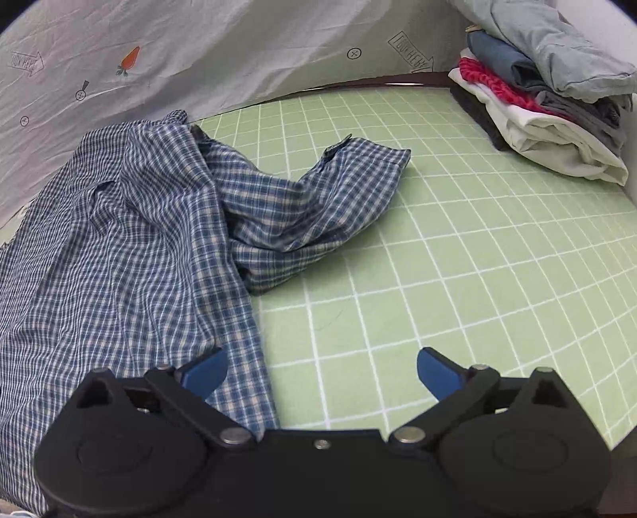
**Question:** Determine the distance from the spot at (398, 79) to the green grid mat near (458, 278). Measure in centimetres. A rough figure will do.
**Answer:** About 50 centimetres.

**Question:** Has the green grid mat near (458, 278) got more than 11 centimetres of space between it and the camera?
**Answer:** yes

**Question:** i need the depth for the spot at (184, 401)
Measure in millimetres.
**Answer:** That's 69 millimetres.

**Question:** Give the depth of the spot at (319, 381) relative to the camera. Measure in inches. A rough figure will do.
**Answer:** Maybe 8 inches.

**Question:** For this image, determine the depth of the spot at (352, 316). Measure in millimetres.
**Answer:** 229 millimetres.

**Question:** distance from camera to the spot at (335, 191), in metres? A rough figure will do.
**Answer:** Its depth is about 0.25 metres.

